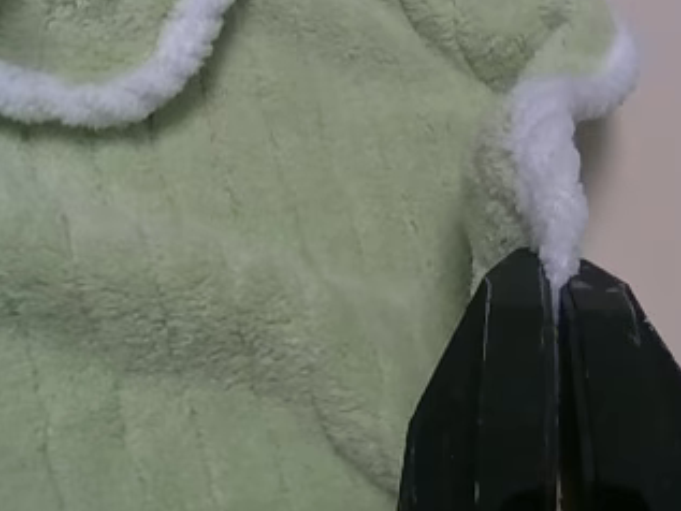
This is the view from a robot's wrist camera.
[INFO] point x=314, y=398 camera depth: 5.8in
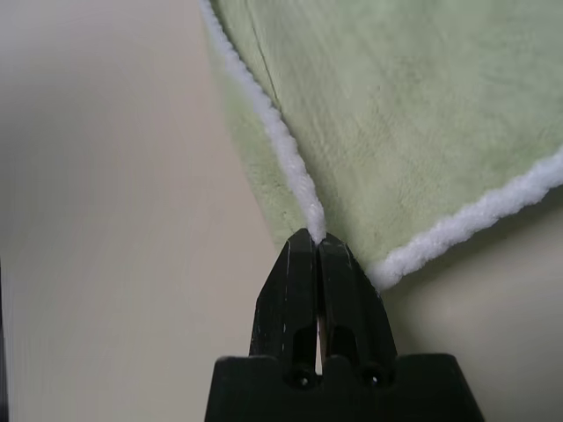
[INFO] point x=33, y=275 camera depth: 7.0in
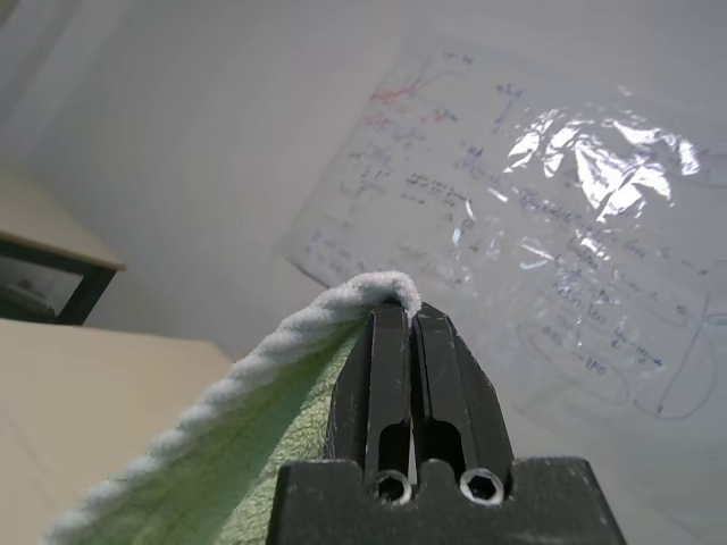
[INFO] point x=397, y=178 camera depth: 54.3in
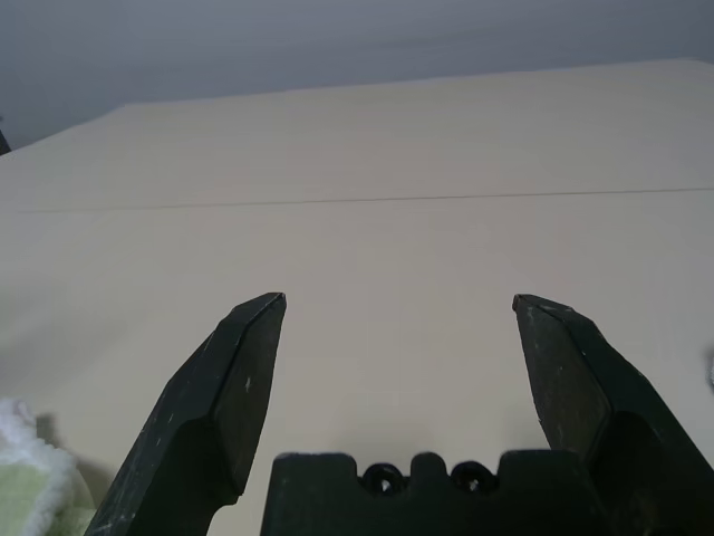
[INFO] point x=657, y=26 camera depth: 32.1in
